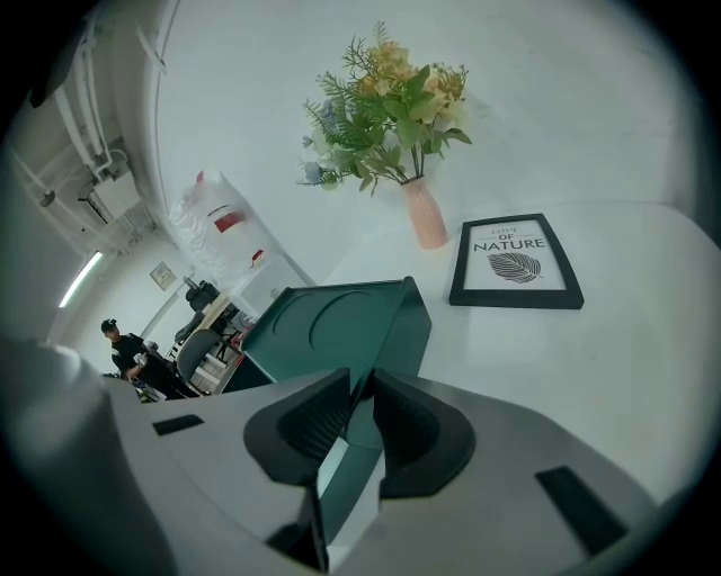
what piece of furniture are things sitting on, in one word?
table
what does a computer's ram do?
holds data temporarily while programs run
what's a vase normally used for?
holding flowers
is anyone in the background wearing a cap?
yes, someone back there has a dark cap on.
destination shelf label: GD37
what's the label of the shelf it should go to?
it should go to shelf GD37.
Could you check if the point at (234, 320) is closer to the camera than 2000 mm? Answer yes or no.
no
